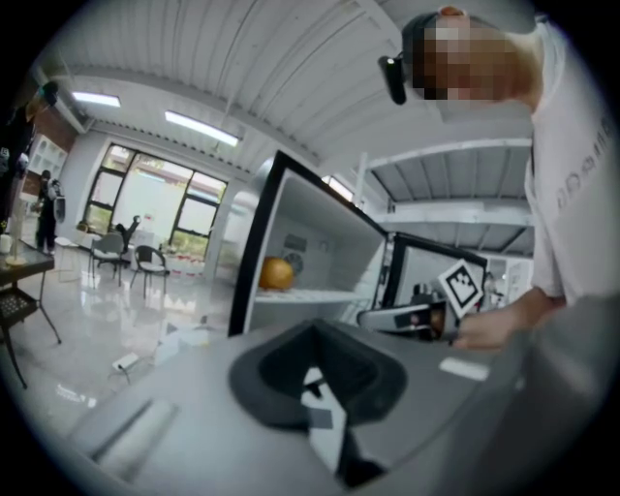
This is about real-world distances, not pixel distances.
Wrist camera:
(1) How far are the spot at x=266, y=306 and the spot at x=223, y=201 from each other? No need to be exact. Use a full sentence.
Solution: The distance from the spot at x=266, y=306 to the spot at x=223, y=201 is 3.55 m.
(2) How far are the spot at x=209, y=142 and the spot at x=387, y=301 from each other? No need to be exact. Use a full sentence.
Solution: The distance from the spot at x=209, y=142 to the spot at x=387, y=301 is 3.71 m.
(3) How far are the spot at x=259, y=182 and the spot at x=311, y=147 from each other? No need to be exact. Use a full sentence.
Solution: The distance from the spot at x=259, y=182 to the spot at x=311, y=147 is 2.48 m.
